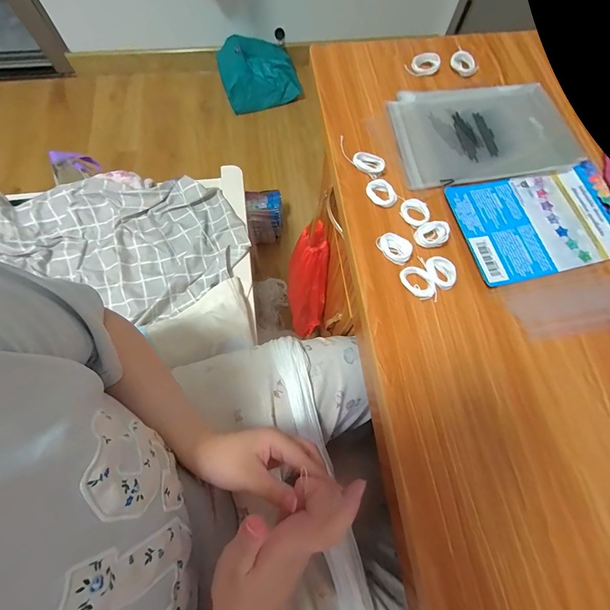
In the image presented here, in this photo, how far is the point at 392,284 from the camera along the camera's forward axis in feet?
1.00

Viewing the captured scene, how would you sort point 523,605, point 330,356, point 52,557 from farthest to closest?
point 330,356 → point 523,605 → point 52,557

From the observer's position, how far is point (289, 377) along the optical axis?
462 millimetres

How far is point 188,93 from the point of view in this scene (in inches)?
55.19

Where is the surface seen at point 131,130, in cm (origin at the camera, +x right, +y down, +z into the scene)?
(-73.7, -73.9, 132.0)

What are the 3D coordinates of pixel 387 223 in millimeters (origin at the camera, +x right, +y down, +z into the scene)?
(86, -85, 328)

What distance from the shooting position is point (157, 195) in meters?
0.71

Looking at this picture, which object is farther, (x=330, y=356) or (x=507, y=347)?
(x=330, y=356)

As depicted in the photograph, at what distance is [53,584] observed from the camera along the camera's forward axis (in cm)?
17.1

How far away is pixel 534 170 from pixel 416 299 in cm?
21.8

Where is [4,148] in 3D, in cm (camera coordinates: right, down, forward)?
(-138.6, -72.2, 143.7)

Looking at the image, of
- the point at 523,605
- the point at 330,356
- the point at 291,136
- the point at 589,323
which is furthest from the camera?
the point at 291,136

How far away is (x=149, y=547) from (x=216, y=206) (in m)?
0.66

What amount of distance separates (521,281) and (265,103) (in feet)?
4.79

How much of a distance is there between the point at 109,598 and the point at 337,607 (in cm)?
32.0

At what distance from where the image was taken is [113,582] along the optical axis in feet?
0.66

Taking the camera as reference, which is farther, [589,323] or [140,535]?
[589,323]

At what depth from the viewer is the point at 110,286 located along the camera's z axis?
2.134 feet

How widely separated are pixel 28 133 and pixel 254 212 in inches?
49.10

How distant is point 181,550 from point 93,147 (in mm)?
1577

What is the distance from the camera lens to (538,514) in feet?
0.79

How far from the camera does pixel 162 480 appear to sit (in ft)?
0.90

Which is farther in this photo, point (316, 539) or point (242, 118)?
point (242, 118)
